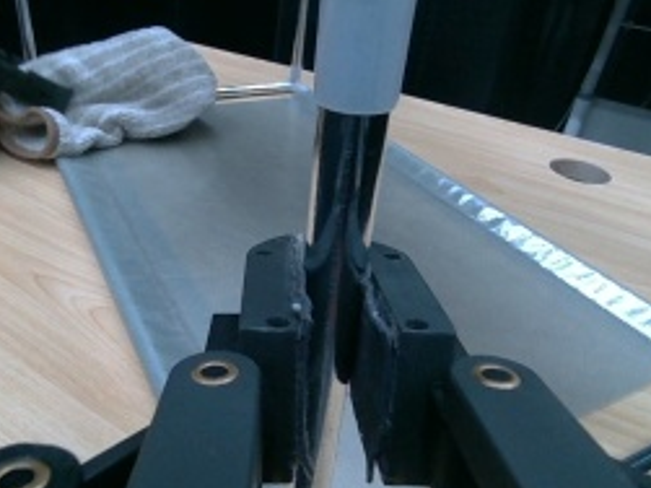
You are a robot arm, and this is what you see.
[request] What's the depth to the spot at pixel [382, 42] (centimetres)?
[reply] 8
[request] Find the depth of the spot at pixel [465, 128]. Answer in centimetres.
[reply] 57
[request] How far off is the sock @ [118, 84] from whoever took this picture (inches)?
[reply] 17
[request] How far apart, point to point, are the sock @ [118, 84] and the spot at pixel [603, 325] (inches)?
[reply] 15
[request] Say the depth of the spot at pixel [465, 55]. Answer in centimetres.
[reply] 174
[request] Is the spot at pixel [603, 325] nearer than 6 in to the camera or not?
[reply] no
